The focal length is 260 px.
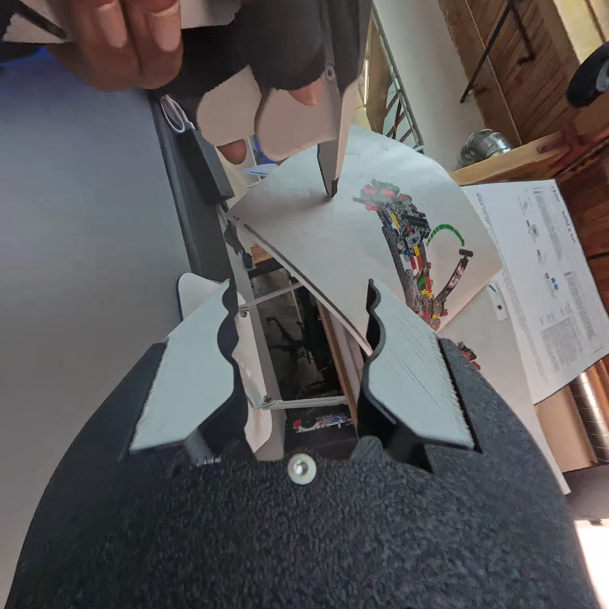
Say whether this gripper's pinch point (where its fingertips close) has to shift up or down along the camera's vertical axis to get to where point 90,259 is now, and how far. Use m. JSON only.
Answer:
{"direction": "up", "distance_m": 0.019}

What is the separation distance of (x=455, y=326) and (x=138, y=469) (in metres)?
0.30

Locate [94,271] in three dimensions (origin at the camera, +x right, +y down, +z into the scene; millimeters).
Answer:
(-159, -25, 194)

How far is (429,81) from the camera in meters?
3.56

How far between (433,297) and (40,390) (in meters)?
0.28

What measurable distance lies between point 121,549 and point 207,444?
0.081 feet

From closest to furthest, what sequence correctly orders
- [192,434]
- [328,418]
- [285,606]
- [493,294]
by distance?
[285,606] < [192,434] < [493,294] < [328,418]

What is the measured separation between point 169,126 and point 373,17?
5413 mm

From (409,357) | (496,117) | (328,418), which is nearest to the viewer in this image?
(409,357)

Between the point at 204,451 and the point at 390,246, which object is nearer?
the point at 204,451

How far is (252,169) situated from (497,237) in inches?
12.46

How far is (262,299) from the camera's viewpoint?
0.34 meters

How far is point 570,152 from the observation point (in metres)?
2.11

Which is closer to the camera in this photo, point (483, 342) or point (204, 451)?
point (204, 451)

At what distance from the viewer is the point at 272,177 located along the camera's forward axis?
162 mm

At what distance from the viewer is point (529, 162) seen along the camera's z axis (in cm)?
214.5

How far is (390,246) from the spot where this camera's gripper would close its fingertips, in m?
0.08

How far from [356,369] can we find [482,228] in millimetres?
205

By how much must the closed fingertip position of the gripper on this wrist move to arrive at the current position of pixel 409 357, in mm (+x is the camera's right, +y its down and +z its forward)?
(34, 32, -70)

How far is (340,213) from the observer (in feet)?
0.59

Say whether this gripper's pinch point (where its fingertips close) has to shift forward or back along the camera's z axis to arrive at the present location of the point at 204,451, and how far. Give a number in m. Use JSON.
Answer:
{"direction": "back", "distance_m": 0.088}

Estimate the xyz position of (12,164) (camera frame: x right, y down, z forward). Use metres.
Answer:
(-0.185, -0.089, 0.162)

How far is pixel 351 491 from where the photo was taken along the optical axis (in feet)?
0.16

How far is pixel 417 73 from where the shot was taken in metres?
3.60

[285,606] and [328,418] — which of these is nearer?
[285,606]

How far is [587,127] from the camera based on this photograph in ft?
6.32

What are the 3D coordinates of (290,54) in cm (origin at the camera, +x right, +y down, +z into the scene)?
(-0.5, -9.4, 9.6)
